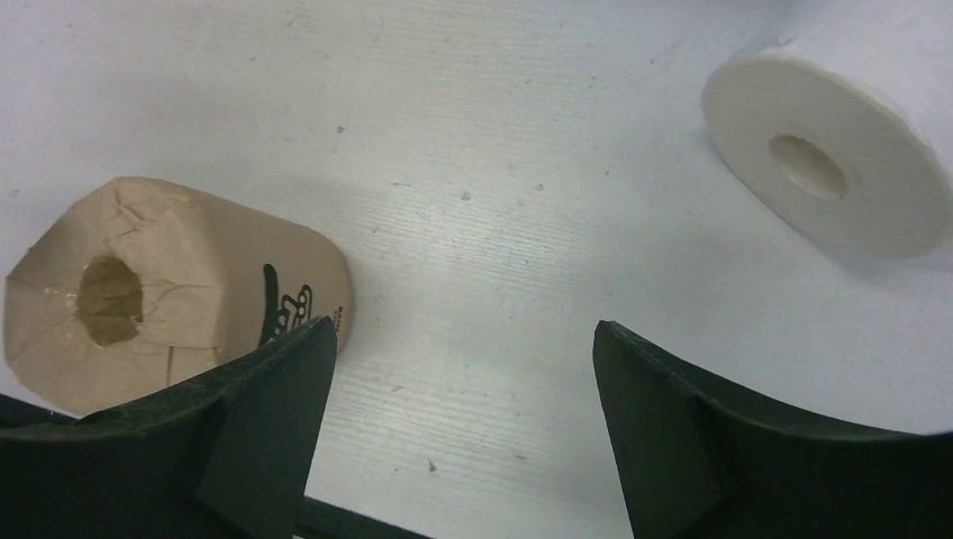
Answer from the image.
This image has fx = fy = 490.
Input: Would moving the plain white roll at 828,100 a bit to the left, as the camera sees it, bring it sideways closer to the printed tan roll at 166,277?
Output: Yes.
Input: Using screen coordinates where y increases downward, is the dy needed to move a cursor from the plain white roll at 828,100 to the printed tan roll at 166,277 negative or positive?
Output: Positive.
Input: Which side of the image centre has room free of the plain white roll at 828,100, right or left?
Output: Left.
